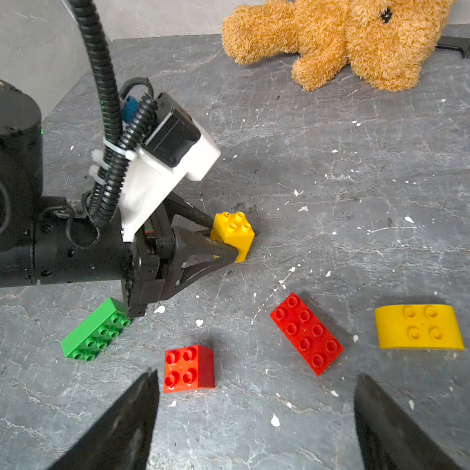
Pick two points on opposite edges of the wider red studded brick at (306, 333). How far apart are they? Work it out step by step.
Actual size ≈ 3.1 cm
Edge pixels: (293, 345), (320, 322)
Size in pixels = √((320 − 293)² + (345 − 322)²) = 35 px
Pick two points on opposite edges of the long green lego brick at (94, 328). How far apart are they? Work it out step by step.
Actual size ≈ 3.6 cm
Edge pixels: (85, 319), (108, 344)
Size in pixels = √((108 − 85)² + (344 − 319)²) = 34 px
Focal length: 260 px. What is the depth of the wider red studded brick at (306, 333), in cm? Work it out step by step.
Distance = focal length × actual size / size in pixels = 260 × 3.1 / 35 = 23.0 cm
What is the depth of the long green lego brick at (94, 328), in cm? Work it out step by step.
Distance = focal length × actual size / size in pixels = 260 × 3.6 / 34 = 27.5 cm
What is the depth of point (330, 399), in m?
0.225
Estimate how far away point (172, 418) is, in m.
0.245
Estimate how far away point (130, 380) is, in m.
0.269
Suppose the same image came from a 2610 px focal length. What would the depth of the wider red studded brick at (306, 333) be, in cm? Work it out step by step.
Distance = focal length × actual size / size in pixels = 2610 × 3.1 / 35 = 231.2 cm
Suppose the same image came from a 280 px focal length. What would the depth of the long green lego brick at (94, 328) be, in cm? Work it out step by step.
Distance = focal length × actual size / size in pixels = 280 × 3.6 / 34 = 29.6 cm
